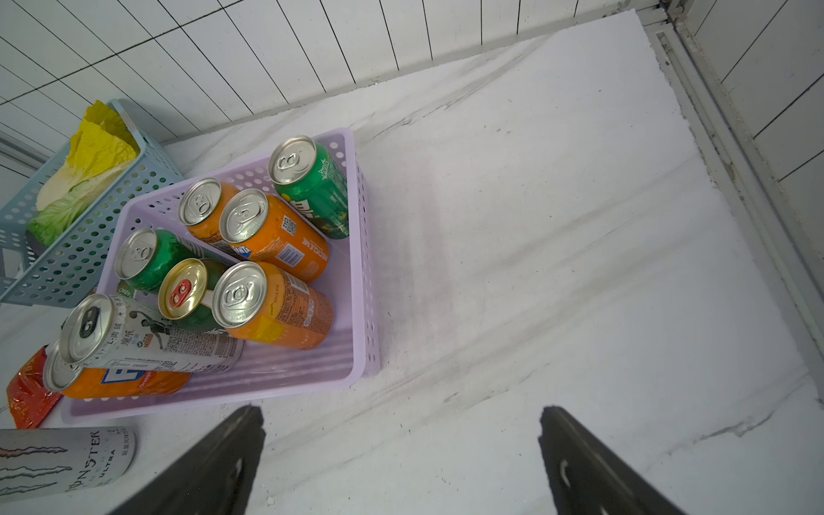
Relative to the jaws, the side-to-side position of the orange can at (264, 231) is 5 inches to the left.
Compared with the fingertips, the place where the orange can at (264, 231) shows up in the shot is higher.
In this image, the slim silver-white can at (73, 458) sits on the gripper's left.
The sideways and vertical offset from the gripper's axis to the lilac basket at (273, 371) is 6 inches to the left and 7 inches down.
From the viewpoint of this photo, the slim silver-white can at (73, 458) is 12 inches away.
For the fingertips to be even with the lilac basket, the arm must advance 7 inches.
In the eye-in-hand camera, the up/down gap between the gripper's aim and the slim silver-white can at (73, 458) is 8 inches down.
